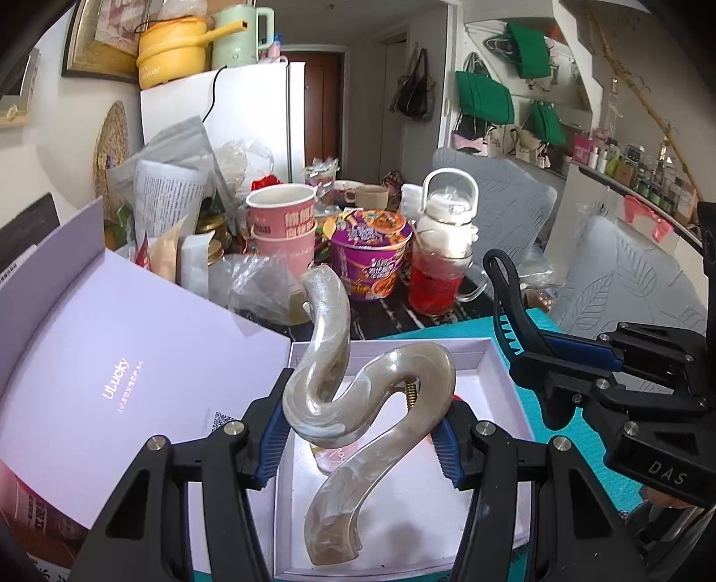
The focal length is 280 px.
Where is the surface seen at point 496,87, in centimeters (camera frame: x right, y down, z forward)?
(90.2, -139.6, 119.4)

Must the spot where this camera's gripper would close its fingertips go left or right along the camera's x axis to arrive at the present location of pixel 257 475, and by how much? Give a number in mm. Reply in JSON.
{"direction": "left", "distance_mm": 28}

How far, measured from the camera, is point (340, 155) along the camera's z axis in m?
3.366

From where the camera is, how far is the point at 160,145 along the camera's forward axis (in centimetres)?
28.5

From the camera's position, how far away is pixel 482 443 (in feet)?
0.227

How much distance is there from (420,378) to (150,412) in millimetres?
175

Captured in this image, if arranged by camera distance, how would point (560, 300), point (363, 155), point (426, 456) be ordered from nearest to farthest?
point (426, 456) → point (560, 300) → point (363, 155)

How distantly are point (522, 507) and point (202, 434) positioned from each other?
11.32 inches

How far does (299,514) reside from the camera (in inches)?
7.27

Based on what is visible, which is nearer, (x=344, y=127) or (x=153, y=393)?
(x=153, y=393)

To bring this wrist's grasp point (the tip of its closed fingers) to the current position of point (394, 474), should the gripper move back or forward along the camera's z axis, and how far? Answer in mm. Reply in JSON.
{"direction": "forward", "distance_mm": 89}

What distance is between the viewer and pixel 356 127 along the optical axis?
2891mm

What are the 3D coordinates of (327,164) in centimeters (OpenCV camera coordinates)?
(-7.2, -34.0, 61.0)

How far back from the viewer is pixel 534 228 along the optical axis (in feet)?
1.757

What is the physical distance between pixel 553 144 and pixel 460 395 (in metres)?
2.562

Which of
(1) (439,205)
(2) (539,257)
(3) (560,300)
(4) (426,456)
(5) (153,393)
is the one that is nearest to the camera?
(5) (153,393)

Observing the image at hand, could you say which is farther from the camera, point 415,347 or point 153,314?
point 153,314

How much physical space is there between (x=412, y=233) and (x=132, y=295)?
14.25 inches

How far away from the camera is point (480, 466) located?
62 mm

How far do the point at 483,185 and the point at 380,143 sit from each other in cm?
238.1

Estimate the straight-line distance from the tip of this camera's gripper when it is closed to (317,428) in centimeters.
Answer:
5.0

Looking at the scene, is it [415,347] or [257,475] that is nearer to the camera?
[257,475]

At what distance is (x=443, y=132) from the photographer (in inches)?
58.88

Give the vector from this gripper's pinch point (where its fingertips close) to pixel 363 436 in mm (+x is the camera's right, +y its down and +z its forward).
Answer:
(7, 96, 118)

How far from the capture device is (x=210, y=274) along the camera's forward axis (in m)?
0.253

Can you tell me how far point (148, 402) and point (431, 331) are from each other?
1.103 ft

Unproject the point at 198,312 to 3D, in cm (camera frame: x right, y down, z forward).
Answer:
(-14.1, 0.8, 21.6)
